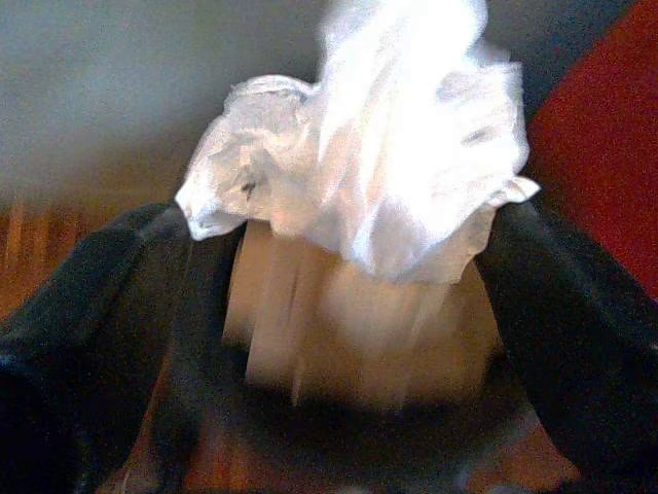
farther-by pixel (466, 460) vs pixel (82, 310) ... 19.3 cm.
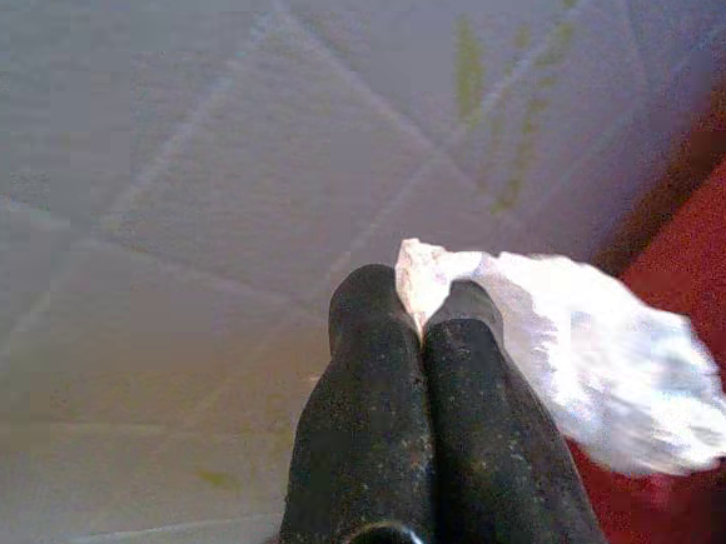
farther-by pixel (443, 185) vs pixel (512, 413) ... 18.7 cm.
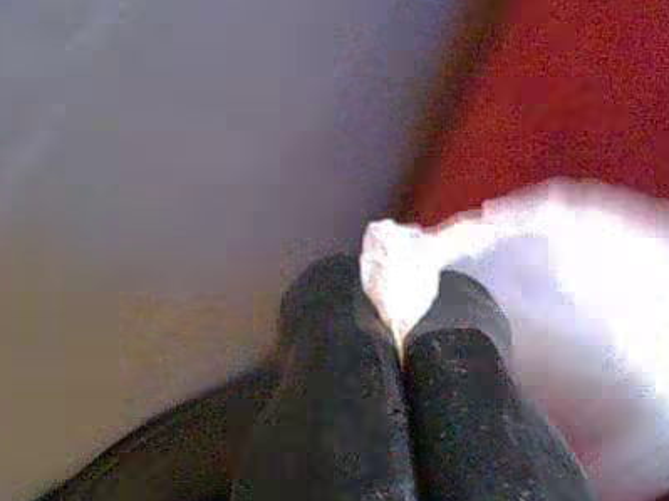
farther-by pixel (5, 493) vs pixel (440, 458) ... 23.6 cm.
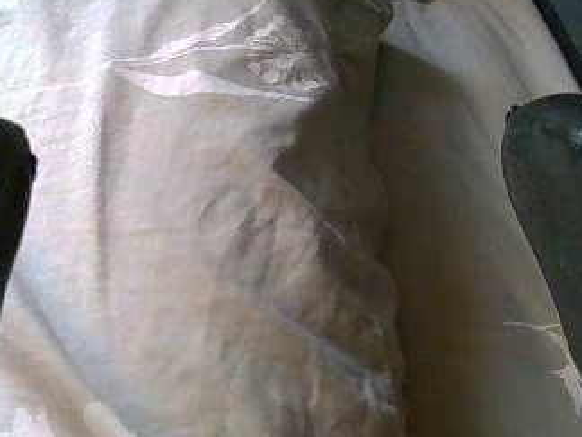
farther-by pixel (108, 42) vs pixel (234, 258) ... 11.8 cm.
